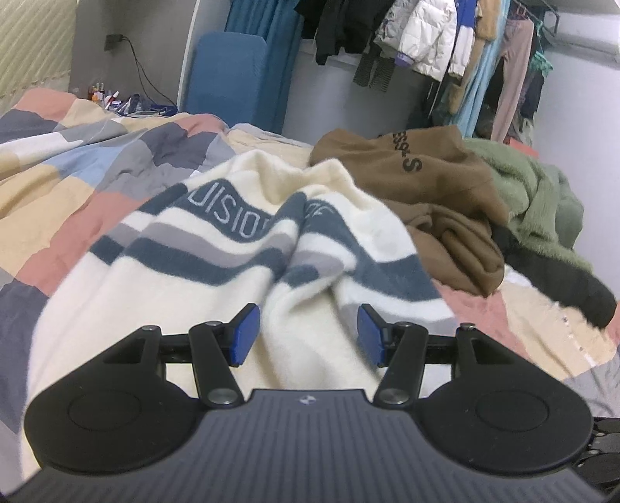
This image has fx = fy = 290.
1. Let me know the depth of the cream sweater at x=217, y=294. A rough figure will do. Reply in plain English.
The cream sweater at x=217, y=294 has a depth from the camera of 268 mm.
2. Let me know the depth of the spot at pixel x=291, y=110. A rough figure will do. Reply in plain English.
The spot at pixel x=291, y=110 has a depth from the camera of 2445 mm.
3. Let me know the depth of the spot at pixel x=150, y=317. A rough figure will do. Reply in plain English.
The spot at pixel x=150, y=317 has a depth from the camera of 230 mm.
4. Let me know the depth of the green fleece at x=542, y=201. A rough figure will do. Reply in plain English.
The green fleece at x=542, y=201 has a depth from the camera of 619 mm.
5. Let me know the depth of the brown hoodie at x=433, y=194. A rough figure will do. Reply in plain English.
The brown hoodie at x=433, y=194 has a depth from the camera of 553 mm.
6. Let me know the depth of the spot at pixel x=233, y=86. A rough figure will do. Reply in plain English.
The spot at pixel x=233, y=86 has a depth from the camera of 1423 mm.
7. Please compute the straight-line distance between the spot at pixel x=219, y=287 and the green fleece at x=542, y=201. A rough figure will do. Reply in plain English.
The actual distance between the spot at pixel x=219, y=287 and the green fleece at x=542, y=201 is close to 828 mm.
